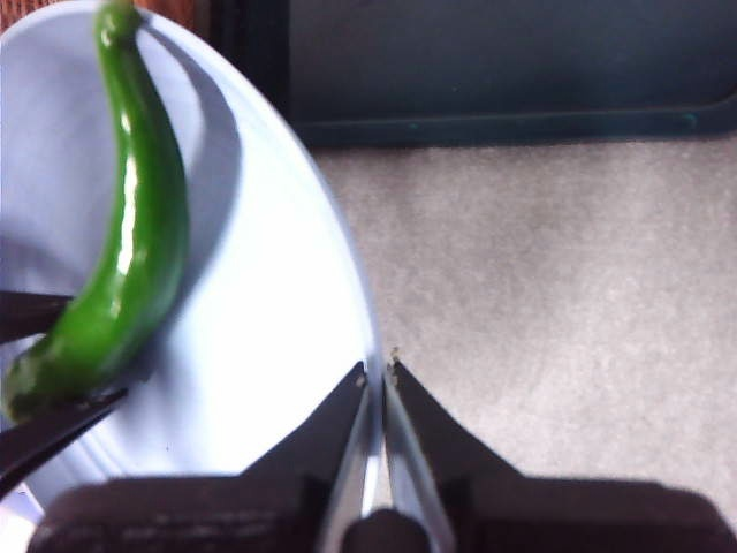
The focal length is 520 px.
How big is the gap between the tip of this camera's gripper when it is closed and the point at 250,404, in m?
0.057

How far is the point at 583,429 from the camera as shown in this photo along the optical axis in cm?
21.1

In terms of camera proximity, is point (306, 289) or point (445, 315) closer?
point (306, 289)

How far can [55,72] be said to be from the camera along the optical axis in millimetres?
159

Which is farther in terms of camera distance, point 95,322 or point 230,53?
point 230,53

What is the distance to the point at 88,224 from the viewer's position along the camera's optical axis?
0.616 ft

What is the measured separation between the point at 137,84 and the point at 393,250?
0.136 metres

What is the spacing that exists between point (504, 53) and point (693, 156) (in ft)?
0.269

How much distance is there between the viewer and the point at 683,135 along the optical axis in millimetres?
185

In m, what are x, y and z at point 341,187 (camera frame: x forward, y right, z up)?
(0.259, -0.018, 0.044)

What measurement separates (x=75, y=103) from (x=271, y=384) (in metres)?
0.109

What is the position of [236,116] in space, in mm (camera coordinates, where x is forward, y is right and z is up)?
(142, -38, 43)

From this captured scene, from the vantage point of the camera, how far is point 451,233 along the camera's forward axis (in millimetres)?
233

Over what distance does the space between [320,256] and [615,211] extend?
0.408ft

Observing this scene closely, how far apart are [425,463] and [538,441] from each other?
0.509 feet

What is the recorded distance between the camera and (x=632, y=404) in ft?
0.663

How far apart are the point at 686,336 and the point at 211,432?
6.87 inches

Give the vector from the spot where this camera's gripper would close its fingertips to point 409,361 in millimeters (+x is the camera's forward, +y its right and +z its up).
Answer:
(114, 15, -15)

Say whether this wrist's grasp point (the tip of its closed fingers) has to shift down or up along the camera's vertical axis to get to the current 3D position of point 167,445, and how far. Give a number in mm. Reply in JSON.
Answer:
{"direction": "down", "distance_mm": 36}

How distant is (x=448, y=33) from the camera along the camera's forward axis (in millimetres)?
224

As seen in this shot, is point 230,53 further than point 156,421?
Yes

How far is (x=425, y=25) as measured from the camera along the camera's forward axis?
9.02 inches

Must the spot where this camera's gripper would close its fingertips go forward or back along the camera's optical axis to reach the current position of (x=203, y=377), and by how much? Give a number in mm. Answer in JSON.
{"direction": "forward", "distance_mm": 46}

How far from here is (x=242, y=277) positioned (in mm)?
162

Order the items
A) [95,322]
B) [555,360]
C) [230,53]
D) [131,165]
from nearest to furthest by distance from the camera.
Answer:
[131,165], [95,322], [555,360], [230,53]

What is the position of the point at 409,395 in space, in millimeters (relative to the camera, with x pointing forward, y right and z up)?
(108, 7, -25)

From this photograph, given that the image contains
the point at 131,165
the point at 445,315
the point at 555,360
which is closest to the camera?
the point at 131,165
